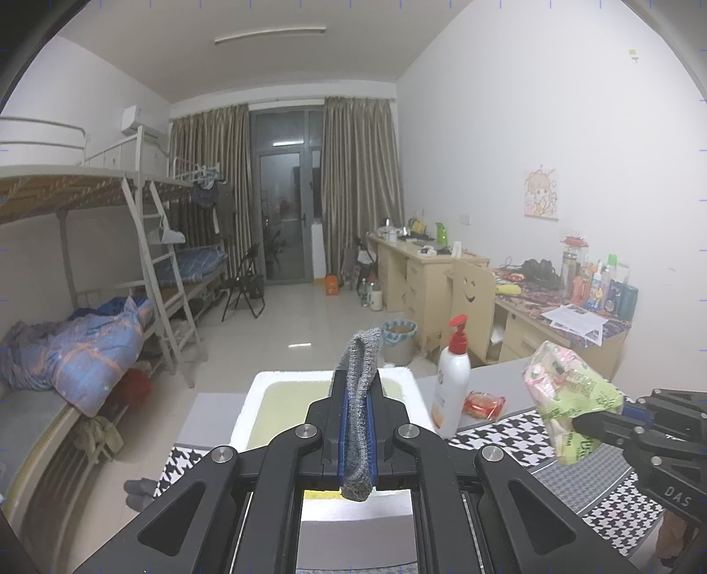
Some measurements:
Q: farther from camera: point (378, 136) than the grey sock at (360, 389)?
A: yep
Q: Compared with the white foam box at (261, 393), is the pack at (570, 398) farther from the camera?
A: nope
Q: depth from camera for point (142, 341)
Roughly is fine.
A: roughly 1131 mm
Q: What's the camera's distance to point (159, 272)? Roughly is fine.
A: roughly 2499 mm
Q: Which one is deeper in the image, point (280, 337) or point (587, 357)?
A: point (280, 337)
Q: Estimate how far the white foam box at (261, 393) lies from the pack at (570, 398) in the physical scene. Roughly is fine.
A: roughly 267 mm
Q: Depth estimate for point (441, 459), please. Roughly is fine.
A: roughly 66 mm
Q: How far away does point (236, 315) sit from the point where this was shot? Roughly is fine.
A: roughly 2875 mm
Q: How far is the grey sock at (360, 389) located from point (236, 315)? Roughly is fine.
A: roughly 3085 mm
